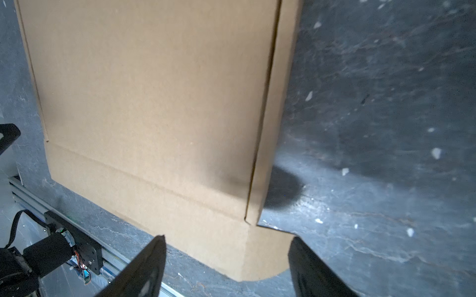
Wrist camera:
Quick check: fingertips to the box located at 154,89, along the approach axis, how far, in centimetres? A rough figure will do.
approx. 6 centimetres
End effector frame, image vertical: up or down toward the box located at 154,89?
up
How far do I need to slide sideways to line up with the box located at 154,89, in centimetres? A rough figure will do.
left: 6 centimetres
